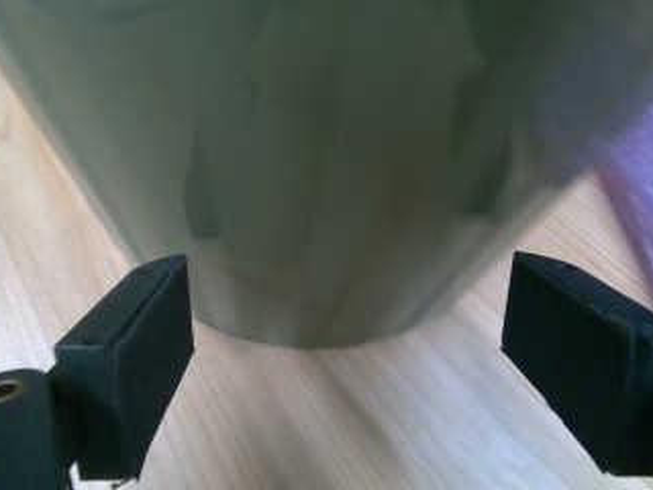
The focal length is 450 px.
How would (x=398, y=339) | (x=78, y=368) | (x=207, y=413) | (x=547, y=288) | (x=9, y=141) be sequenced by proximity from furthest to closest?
(x=9, y=141) → (x=398, y=339) → (x=207, y=413) → (x=547, y=288) → (x=78, y=368)

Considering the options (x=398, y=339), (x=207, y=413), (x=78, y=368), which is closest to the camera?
(x=78, y=368)

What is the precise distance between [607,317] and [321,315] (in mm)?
84

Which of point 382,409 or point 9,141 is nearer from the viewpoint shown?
point 382,409

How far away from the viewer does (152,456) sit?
0.393 feet

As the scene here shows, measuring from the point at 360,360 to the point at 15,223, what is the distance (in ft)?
0.43

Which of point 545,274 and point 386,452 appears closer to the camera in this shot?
point 545,274

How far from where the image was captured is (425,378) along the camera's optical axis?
14.3cm

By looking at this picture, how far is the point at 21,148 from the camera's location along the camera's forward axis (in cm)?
17.6

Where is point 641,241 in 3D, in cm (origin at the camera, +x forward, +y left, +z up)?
(18.9, -13.1, 0.1)

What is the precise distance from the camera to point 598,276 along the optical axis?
6.93 inches

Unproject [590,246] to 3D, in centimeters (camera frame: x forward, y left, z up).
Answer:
(18.5, -10.8, 0.0)

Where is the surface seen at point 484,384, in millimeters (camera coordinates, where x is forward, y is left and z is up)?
(145, -51, -45)

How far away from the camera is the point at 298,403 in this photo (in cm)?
13.3

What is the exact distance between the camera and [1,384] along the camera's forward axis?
0.06 meters

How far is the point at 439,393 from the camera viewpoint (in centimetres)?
14.1

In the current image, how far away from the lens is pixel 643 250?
0.613ft

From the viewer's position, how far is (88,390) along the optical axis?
6.1cm

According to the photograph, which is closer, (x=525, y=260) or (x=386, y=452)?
(x=525, y=260)

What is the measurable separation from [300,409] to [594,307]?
0.285ft

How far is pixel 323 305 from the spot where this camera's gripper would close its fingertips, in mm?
27

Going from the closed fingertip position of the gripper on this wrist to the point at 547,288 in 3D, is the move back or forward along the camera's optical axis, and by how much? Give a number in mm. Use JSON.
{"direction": "back", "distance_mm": 28}

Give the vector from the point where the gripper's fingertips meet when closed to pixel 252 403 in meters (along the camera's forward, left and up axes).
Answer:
(0.019, 0.026, -0.041)

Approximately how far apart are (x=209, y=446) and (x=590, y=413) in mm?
95

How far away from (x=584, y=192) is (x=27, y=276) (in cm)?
22.6

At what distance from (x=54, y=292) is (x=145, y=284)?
0.09m

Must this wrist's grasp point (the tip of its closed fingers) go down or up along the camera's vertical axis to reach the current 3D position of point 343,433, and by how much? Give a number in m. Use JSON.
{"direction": "down", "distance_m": 0.049}
